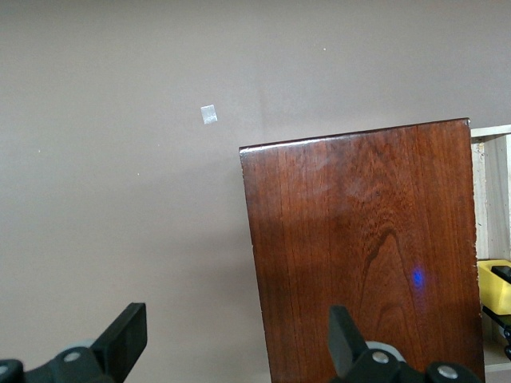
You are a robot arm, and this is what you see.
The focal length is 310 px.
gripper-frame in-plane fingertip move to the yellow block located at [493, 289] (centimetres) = right by 30.9 / down by 7.7
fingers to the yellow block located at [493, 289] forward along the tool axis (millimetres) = 219
